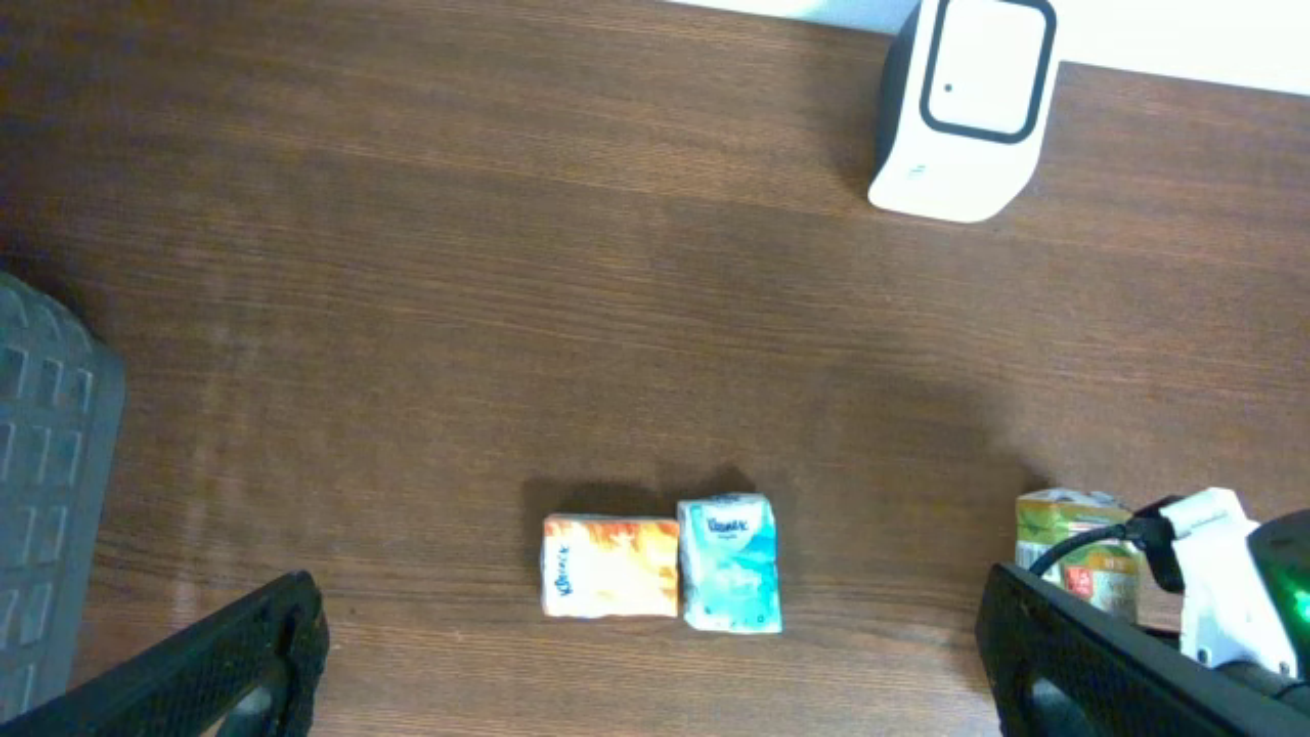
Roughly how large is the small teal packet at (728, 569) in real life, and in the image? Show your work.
Real span ~ 7.2 cm
Edges: (724, 496), (733, 631)
Span in the image = sqrt((733 - 724)**2 + (631 - 496)**2) = 135 px
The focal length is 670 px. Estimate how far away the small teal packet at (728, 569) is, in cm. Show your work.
Distance from the camera = focal length * real span / span in the image = 670 * 7.2 / 135 = 35.7 cm
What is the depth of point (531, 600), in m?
0.38
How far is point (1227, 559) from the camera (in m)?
0.29
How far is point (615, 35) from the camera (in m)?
0.46
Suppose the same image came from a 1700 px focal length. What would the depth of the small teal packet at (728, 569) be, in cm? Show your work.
Distance from the camera = focal length * real span / span in the image = 1700 * 7.2 / 135 = 90.7 cm
